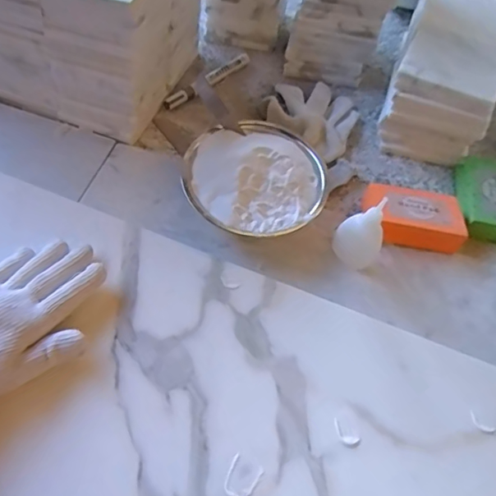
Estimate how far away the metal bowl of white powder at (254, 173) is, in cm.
50.6
